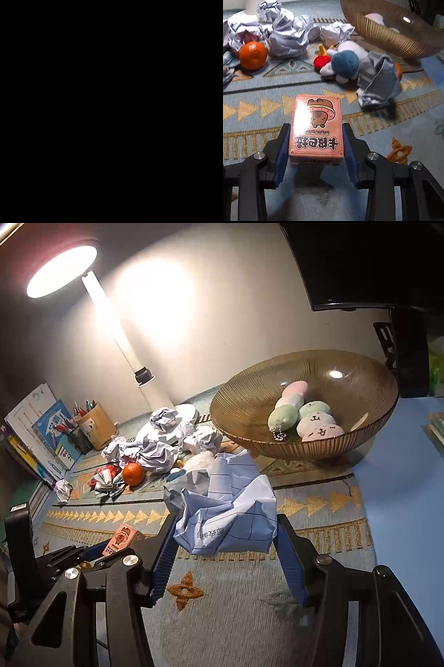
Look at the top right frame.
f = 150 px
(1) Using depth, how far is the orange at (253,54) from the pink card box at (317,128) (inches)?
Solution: 5.3 inches
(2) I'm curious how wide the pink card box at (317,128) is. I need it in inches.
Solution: 1.6 inches
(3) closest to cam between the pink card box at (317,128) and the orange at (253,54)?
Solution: the pink card box
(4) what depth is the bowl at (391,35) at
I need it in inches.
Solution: 8.3 inches
